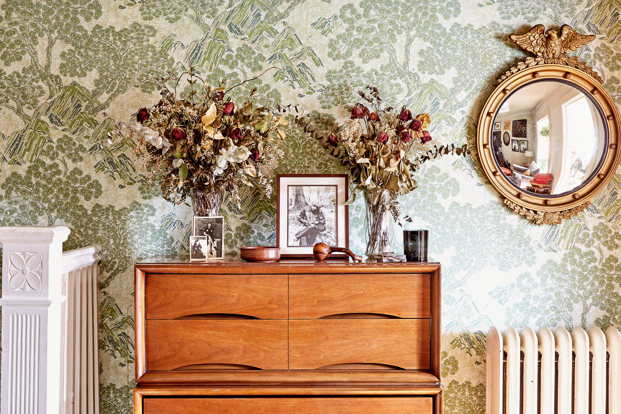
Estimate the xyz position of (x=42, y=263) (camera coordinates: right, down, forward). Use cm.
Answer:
(-87, 18, 129)

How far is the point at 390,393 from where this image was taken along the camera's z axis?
1500mm

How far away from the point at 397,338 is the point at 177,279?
2.88 feet

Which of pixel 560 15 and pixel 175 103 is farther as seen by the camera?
pixel 560 15

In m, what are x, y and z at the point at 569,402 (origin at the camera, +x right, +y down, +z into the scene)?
(1.18, 0.89, 1.80)

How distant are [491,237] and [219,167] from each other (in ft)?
4.45

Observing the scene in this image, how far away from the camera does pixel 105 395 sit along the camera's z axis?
194 cm

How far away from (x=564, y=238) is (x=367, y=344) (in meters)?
1.19

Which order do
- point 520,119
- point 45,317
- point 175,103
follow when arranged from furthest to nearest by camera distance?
point 520,119 > point 175,103 > point 45,317

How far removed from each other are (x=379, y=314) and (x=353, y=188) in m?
0.62

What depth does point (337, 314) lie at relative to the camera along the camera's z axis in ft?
5.12

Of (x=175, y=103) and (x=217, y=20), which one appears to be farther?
(x=217, y=20)

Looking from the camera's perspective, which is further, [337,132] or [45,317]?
[337,132]

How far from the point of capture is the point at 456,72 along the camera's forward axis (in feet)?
6.46

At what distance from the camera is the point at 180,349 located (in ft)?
4.98

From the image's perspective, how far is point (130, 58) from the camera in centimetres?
196

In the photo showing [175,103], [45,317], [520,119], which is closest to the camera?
[45,317]

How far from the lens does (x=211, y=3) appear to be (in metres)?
1.96

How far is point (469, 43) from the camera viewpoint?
1.97 meters

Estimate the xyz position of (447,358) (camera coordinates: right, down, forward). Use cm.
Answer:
(68, 75, 196)

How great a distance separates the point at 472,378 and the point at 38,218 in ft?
7.49

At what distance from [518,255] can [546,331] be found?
36 centimetres

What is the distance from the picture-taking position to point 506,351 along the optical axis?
1856mm
